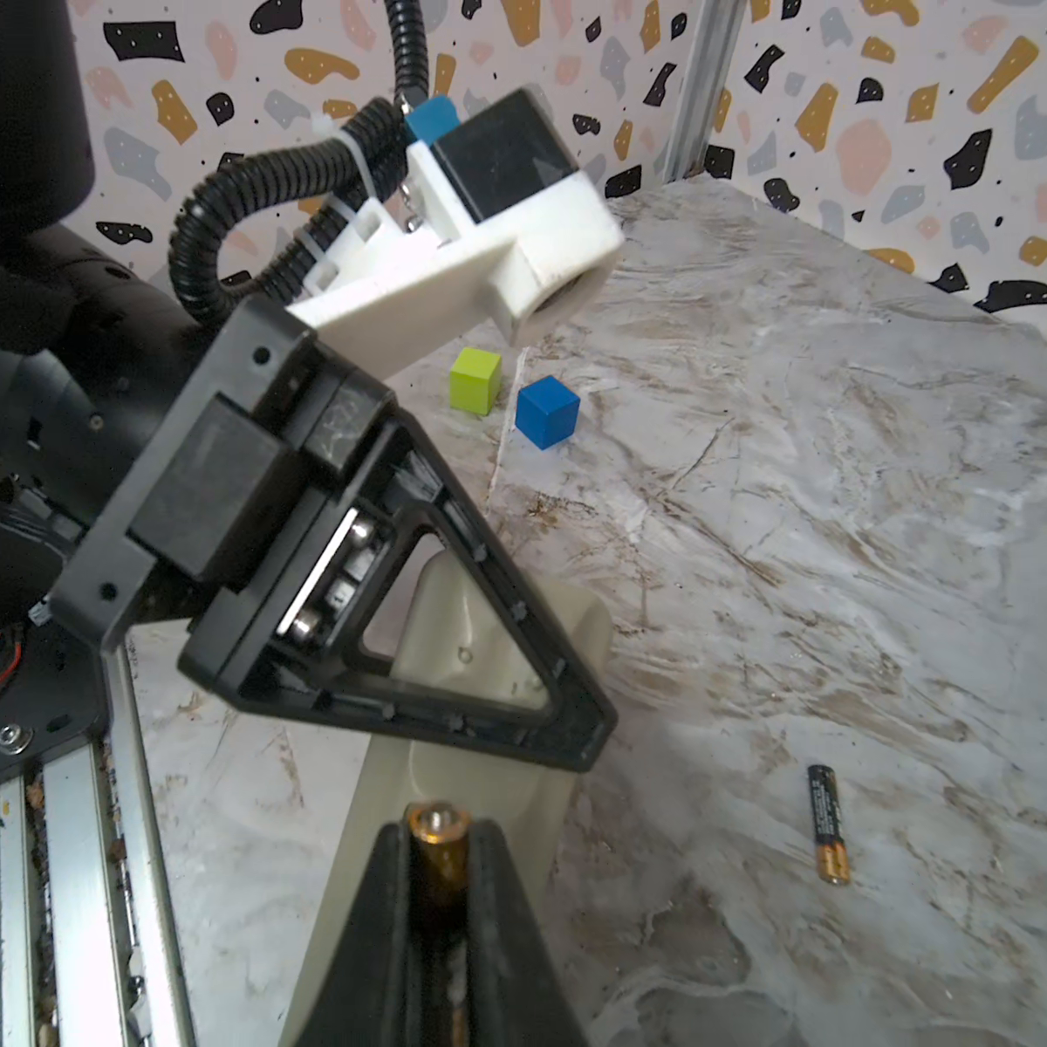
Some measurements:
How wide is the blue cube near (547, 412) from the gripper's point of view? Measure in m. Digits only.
0.046
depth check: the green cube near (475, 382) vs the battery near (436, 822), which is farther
green cube
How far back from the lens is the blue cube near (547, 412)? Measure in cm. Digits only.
38.5
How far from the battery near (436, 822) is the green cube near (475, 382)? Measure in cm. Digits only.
35.1
